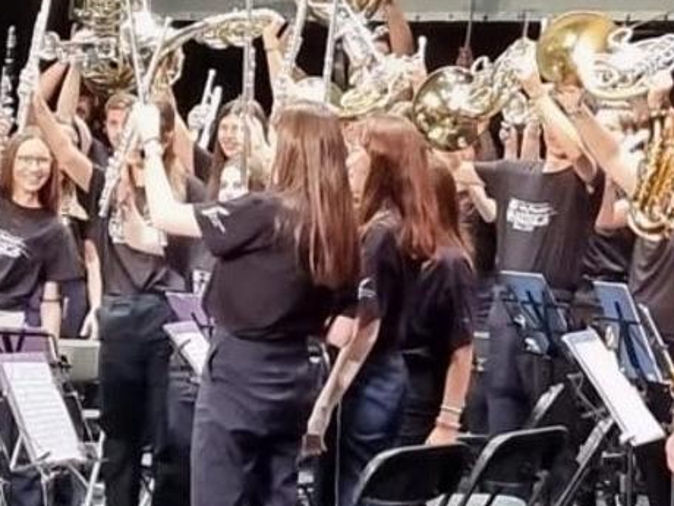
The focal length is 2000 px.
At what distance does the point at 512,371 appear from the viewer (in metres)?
8.72

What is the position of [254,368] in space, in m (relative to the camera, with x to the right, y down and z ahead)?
(-0.23, 0.33, 5.69)

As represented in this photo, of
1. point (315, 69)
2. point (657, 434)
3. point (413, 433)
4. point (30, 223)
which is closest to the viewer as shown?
point (657, 434)

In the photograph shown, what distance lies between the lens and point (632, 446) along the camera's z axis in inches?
215

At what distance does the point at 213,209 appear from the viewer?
563 centimetres

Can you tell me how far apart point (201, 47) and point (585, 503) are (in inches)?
200

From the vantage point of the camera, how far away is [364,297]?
6.18 m

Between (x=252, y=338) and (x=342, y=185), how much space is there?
50 cm

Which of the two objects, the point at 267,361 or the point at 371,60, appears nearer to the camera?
the point at 267,361

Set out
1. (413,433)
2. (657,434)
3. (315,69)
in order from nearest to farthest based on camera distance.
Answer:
(657,434), (413,433), (315,69)

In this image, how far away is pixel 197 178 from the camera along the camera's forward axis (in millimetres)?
8788

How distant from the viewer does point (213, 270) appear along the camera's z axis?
19.3 feet

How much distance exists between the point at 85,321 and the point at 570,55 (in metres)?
3.46

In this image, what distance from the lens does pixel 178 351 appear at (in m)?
7.34

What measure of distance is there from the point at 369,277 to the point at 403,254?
0.14 m

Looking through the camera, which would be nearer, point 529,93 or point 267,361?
point 267,361

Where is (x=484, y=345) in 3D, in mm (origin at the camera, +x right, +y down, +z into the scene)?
(680, 427, 9224)

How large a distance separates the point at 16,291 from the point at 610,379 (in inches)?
146

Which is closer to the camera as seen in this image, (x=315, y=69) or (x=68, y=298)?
(x=68, y=298)

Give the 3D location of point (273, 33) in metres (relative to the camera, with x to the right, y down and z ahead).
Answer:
(-0.25, -0.87, 7.89)

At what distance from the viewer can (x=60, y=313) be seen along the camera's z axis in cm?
872

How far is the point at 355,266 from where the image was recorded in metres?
5.70

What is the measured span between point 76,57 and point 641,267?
118 inches
